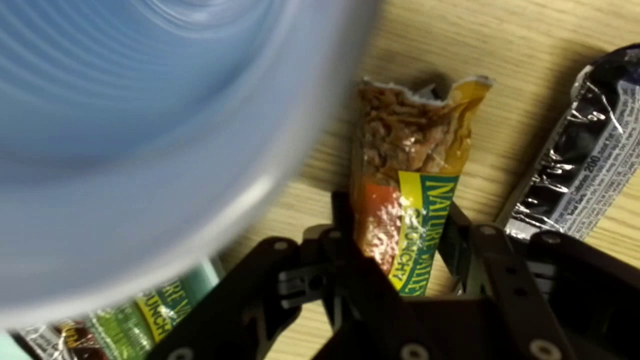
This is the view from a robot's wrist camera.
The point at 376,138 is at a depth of 13 centimeters.
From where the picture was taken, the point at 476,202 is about 17 centimeters away.
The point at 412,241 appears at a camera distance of 14 centimeters.
